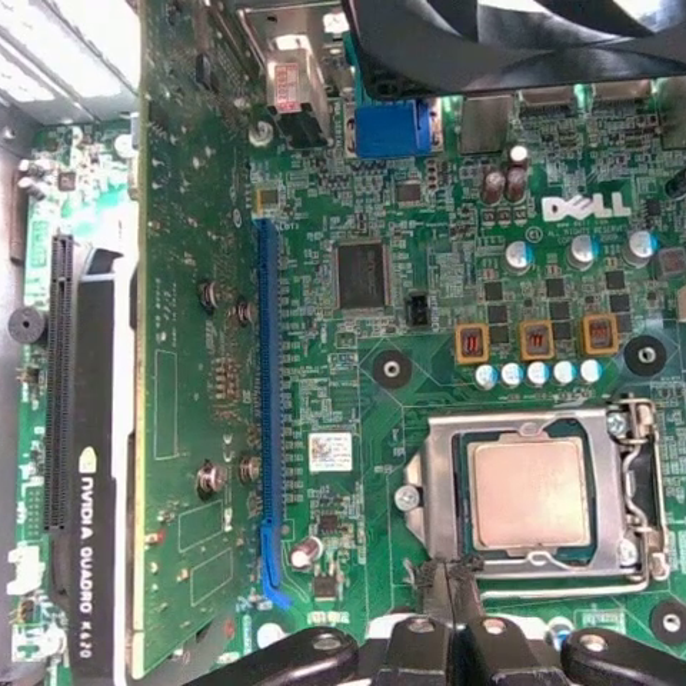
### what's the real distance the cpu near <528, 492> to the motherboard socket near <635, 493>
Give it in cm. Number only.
3.1

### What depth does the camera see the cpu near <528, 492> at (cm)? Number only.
15.7

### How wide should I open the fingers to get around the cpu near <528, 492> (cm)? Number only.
3.2

